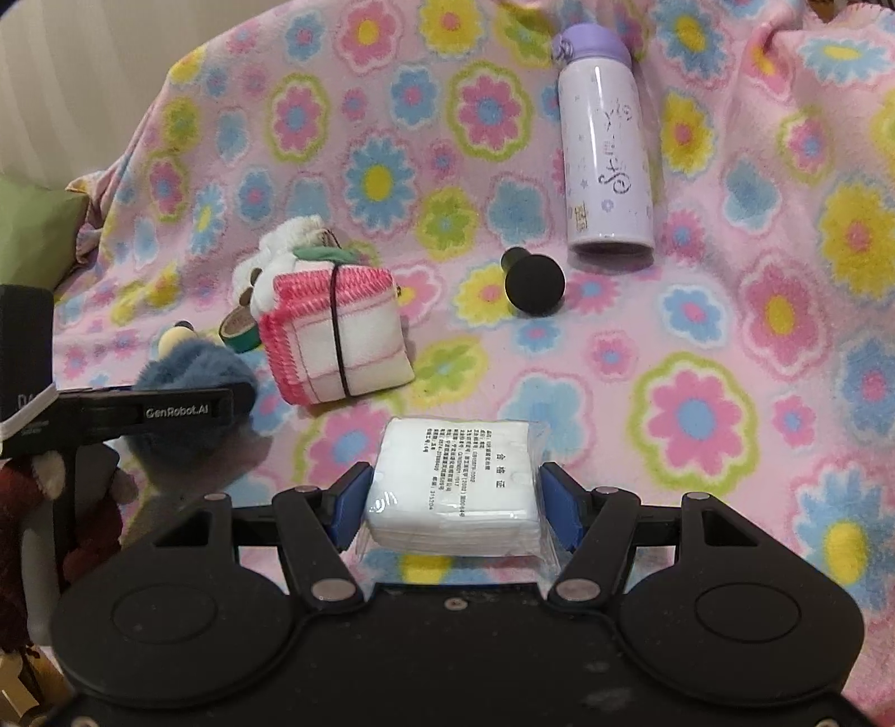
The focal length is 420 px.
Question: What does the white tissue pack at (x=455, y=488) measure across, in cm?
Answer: 5.1

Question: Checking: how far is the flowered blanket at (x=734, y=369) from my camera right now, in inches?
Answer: 7.4

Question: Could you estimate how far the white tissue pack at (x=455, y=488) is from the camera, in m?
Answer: 0.123

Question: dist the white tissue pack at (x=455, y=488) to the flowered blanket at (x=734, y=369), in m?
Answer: 0.166

